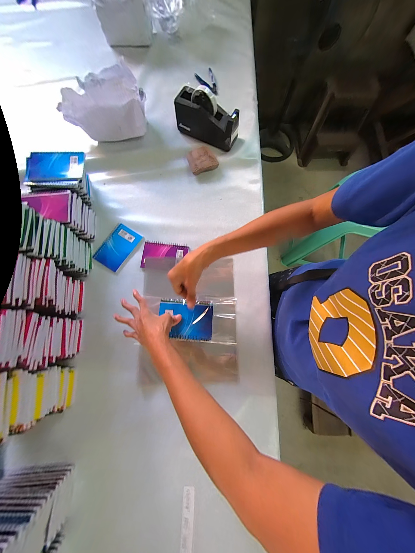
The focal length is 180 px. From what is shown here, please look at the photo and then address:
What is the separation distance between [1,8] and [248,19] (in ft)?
3.519

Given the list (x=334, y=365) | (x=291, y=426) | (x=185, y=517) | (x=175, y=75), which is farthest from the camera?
(x=291, y=426)

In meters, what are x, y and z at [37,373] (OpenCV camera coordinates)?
(-0.347, 0.197, 0.359)

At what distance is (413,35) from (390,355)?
2476mm

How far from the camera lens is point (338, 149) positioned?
164.3 cm

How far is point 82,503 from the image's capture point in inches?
15.56

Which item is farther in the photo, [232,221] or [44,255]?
[232,221]

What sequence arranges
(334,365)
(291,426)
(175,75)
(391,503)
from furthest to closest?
(291,426)
(175,75)
(334,365)
(391,503)

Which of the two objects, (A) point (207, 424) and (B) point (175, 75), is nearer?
(A) point (207, 424)

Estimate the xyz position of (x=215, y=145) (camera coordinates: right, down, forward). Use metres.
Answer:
(0.029, -0.459, 0.620)

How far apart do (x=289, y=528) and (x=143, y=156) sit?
0.842m

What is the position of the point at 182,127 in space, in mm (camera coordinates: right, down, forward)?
(-89, -523, 618)

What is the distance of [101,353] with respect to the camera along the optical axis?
477 mm

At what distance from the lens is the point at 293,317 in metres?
0.373

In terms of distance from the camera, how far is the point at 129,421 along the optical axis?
0.451m

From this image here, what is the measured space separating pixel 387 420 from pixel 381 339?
0.076 meters

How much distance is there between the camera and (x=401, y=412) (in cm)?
15.6

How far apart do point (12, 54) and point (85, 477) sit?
155.0cm

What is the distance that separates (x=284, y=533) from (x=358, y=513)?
7.3 cm

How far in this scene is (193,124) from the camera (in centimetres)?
58.3

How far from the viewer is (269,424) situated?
1.436 feet

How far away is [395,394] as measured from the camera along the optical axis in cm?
16.6

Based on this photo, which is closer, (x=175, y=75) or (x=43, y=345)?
(x=43, y=345)
